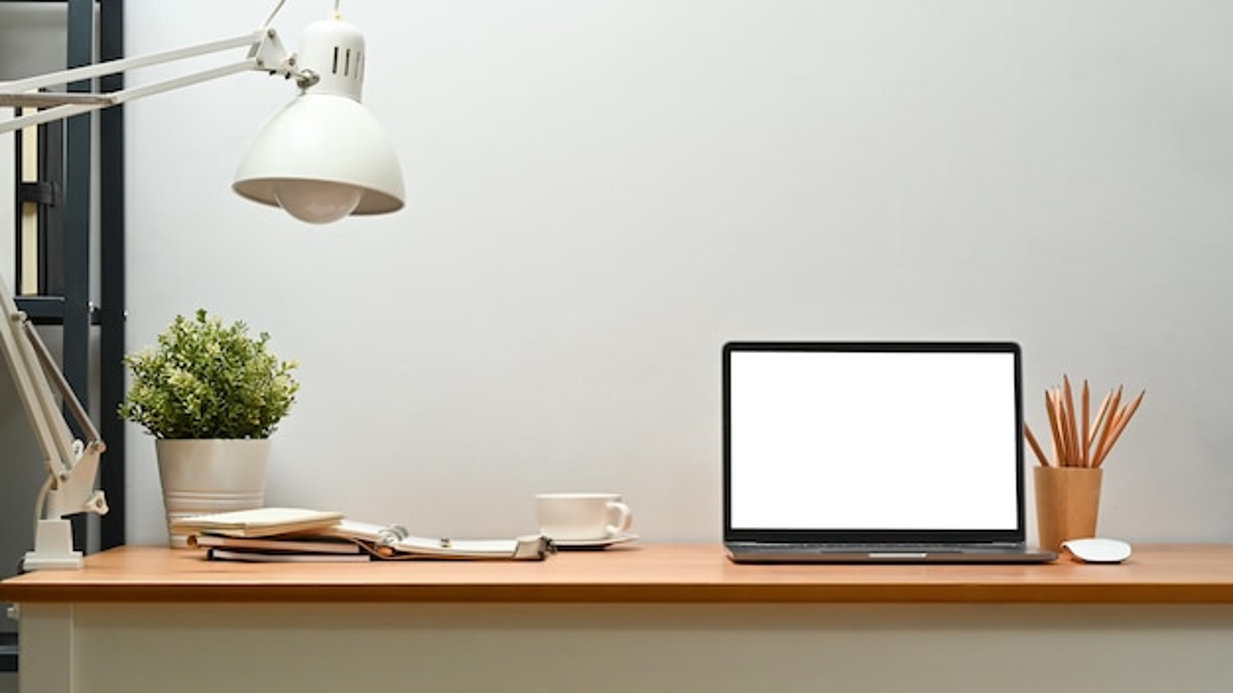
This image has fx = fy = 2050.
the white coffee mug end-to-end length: 0.10 meters
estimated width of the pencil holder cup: 0.07 meters
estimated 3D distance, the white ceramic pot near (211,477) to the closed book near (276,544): 0.16 meters
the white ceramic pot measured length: 0.11 meters
